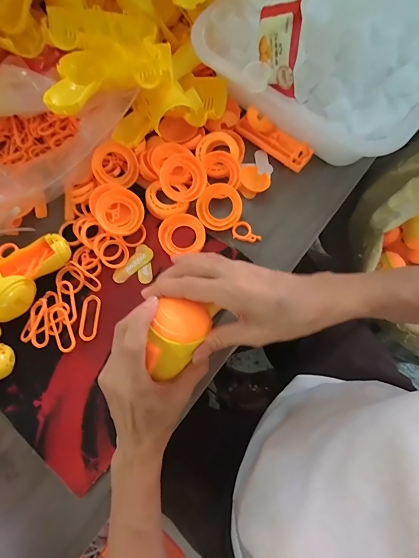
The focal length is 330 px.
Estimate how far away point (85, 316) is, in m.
0.392
